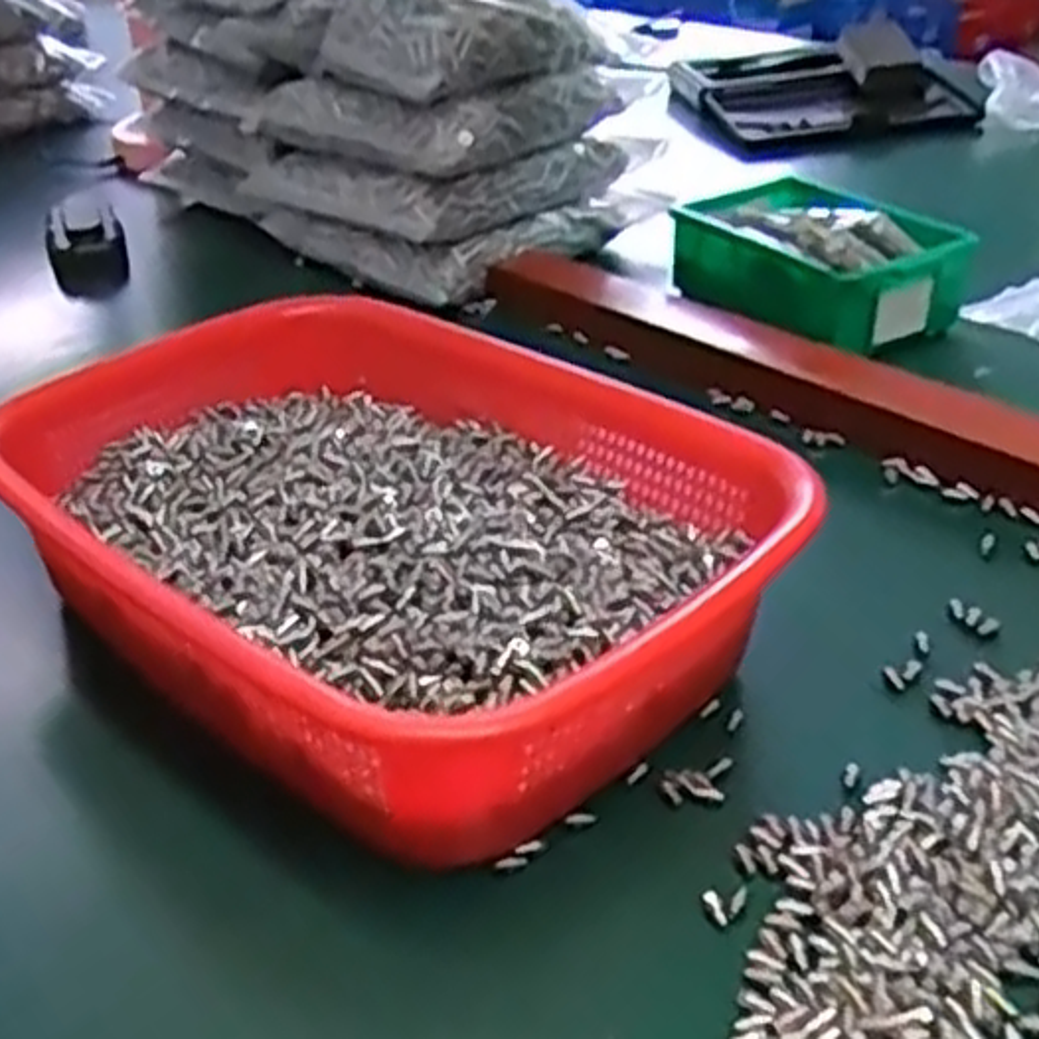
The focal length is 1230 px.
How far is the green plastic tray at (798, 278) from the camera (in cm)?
68.4
